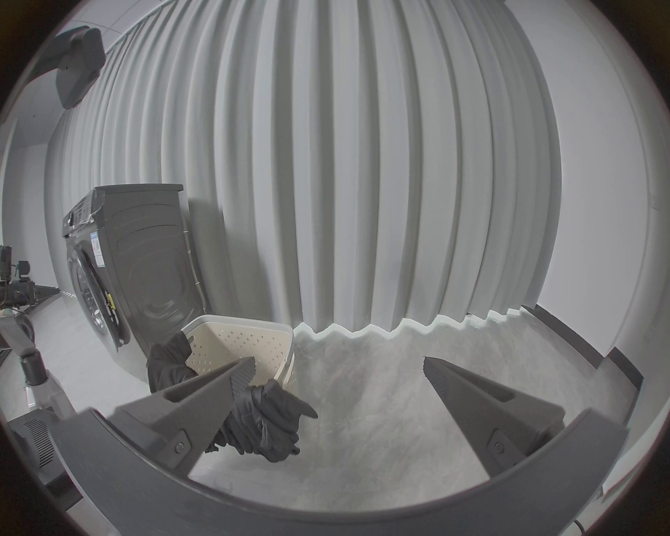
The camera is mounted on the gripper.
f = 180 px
[request] Estimate how far from the lens the surface at (276, 305) is. Reply in plain English.
[reply] That's 951 mm.
[request] Estimate how far from the lens the surface at (436, 226) is. Reply in plain English.
[reply] That's 811 mm.
[request] Estimate how far from the lens the surface at (196, 260) is. Reply in plain English.
[reply] That's 833 mm.
[request] Estimate how far from the lens the surface at (492, 337) is. Reply in plain English.
[reply] That's 832 mm.
